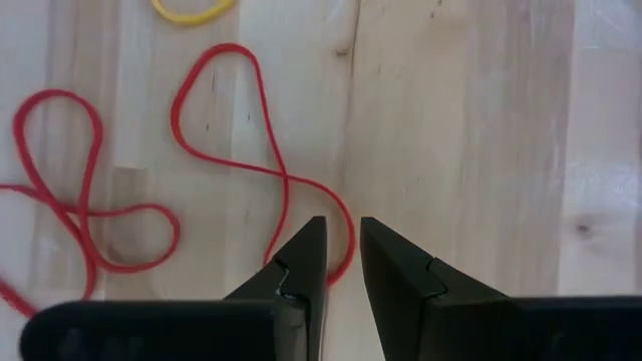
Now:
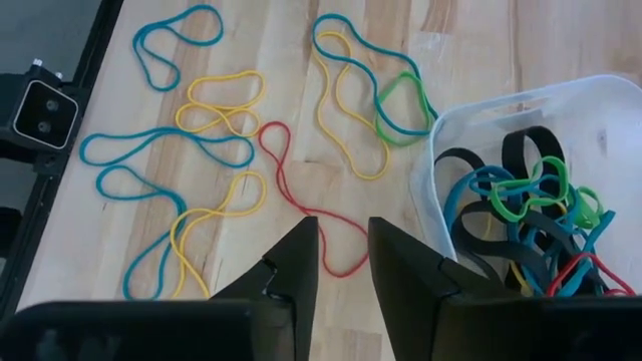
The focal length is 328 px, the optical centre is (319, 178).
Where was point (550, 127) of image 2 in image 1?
out of view
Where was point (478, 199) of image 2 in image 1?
out of view
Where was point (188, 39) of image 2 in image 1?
out of view
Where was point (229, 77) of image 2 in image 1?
out of view
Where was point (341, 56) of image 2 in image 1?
out of view
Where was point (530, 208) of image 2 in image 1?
out of view
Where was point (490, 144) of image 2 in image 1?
out of view
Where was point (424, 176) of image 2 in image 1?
out of view
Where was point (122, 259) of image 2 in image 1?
out of view
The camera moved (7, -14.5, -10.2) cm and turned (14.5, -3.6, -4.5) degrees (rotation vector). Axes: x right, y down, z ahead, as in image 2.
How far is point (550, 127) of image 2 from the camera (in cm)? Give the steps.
Same point in image 1: out of view, so can't triangulate
Depth: about 27.7 cm
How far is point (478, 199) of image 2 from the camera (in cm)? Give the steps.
Same point in image 1: out of view, so can't triangulate
Depth: about 25.5 cm
